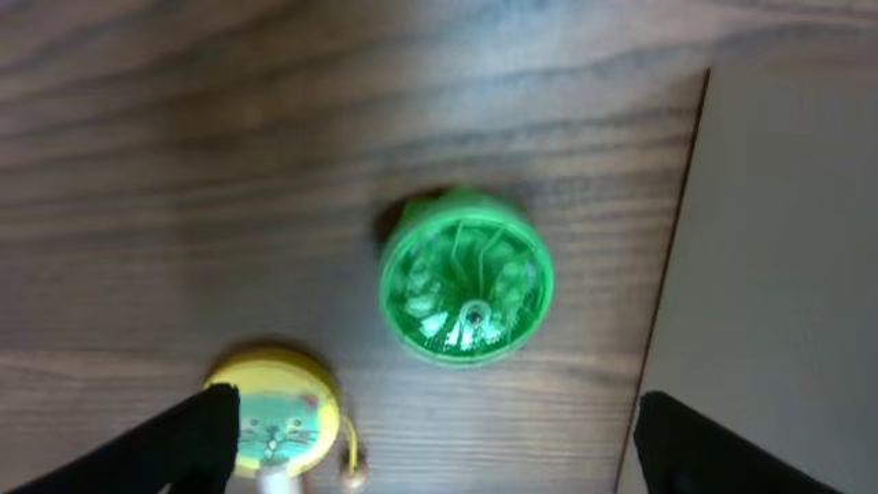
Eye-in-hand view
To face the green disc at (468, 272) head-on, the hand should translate 0.9 cm right and 1.0 cm up.
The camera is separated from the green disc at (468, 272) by 12.7 cm.
